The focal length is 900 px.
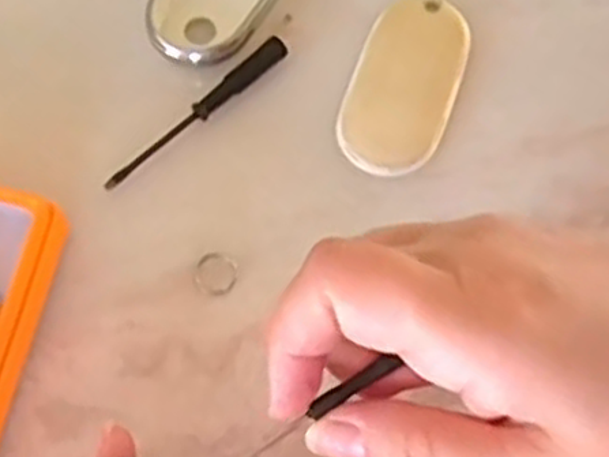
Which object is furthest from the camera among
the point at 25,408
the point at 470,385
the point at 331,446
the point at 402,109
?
the point at 402,109

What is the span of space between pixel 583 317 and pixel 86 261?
0.605ft

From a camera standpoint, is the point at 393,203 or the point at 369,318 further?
the point at 393,203

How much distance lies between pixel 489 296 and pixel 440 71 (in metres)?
0.166

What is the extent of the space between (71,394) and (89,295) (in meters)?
0.036

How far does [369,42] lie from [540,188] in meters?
0.086

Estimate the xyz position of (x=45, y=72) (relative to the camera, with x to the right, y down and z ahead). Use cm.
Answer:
(-10.3, -6.2, 35.4)

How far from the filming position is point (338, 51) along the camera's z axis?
0.359 meters

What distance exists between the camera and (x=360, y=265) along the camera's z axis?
0.211m

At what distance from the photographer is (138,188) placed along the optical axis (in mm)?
338

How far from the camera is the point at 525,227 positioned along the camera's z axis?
0.237 meters

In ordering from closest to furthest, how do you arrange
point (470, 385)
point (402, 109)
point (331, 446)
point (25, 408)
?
point (470, 385), point (331, 446), point (25, 408), point (402, 109)

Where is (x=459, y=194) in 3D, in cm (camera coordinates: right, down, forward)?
(5.7, -1.3, 34.0)

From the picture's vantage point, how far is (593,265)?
229 mm

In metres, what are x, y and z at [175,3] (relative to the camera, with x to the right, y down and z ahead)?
(-0.052, -0.091, 0.364)

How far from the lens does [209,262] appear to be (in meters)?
0.326

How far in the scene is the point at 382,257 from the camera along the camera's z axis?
0.696 feet

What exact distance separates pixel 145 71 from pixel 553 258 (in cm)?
19.0

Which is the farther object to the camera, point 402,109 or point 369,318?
point 402,109

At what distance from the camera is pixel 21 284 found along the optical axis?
30.3 cm

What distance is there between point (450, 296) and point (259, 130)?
15.6 centimetres

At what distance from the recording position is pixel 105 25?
0.364 m

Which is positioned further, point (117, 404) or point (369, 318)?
point (117, 404)
